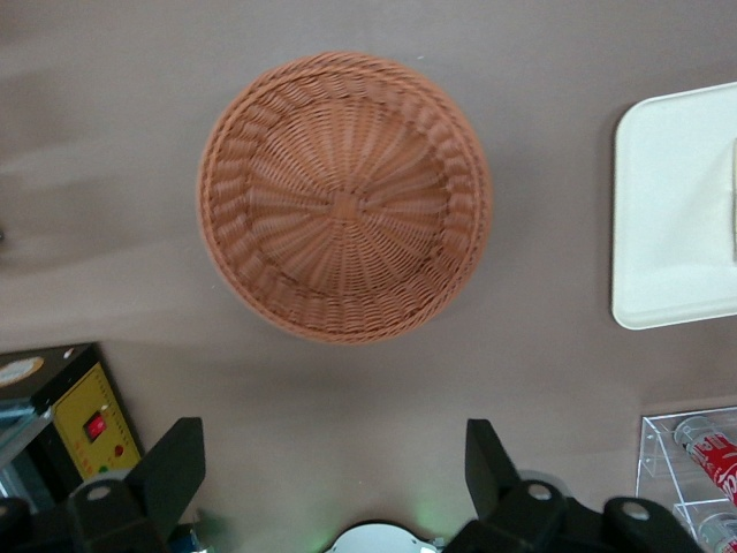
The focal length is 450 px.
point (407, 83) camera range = 39.5 centimeters
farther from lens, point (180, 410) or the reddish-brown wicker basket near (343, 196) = point (180, 410)
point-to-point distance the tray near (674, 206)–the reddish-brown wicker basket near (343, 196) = 36.6 centimeters
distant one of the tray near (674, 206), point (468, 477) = the tray near (674, 206)
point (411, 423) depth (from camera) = 61.2 centimeters
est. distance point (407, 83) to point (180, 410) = 50.6 centimeters
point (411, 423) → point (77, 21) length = 58.9 centimeters
